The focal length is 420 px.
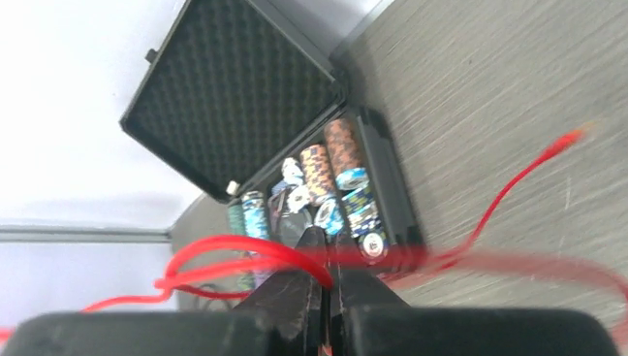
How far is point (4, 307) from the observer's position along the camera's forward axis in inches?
33.82

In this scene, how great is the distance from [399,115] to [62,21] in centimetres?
41.7

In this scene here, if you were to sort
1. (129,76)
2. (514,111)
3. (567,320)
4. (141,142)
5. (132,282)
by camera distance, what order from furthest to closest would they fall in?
1. (132,282)
2. (141,142)
3. (129,76)
4. (514,111)
5. (567,320)

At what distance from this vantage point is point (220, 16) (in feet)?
1.645

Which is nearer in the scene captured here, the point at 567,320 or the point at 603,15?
the point at 567,320

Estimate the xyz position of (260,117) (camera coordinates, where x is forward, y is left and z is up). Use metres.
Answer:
(0.592, 0.073, 0.083)

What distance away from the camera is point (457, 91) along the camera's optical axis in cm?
44.6

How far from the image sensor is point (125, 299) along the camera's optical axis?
96.4cm

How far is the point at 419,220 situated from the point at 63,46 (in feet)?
1.613

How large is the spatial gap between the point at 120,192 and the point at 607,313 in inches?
34.14

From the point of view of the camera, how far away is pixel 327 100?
529 mm

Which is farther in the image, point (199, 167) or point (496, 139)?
point (199, 167)

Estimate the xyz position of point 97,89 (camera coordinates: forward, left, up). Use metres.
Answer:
(0.623, 0.312, 0.127)

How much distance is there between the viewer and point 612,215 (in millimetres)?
320

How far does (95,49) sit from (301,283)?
1.896 ft

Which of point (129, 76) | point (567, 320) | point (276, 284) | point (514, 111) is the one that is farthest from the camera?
point (129, 76)

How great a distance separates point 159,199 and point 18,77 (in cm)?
41.7

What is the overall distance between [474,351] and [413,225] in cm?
43.9

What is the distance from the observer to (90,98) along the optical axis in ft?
2.089

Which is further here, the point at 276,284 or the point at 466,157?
the point at 466,157

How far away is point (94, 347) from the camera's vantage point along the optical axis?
3.3cm

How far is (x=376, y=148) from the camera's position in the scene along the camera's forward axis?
1.566 feet

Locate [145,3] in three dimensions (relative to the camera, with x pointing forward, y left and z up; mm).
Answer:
(512, 199, 207)
